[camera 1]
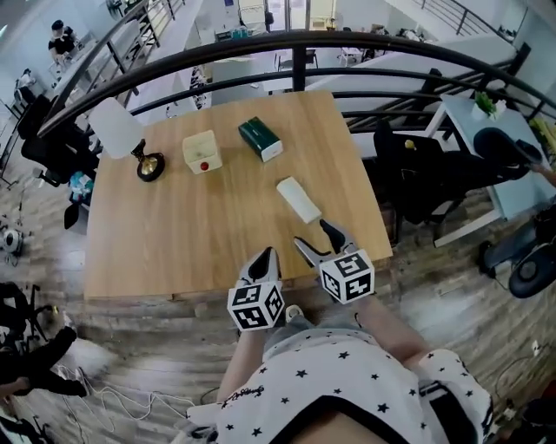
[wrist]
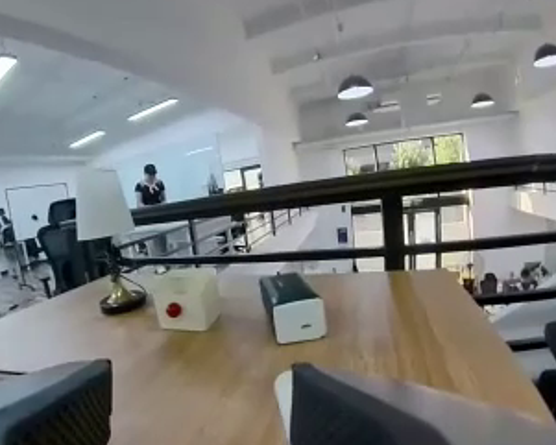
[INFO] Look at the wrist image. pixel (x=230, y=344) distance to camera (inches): 19
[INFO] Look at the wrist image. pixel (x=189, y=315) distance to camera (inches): 21
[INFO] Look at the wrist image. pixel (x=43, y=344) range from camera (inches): 17
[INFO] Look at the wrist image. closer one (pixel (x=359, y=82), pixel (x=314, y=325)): pixel (x=314, y=325)
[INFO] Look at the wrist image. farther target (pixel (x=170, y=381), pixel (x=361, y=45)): pixel (x=361, y=45)
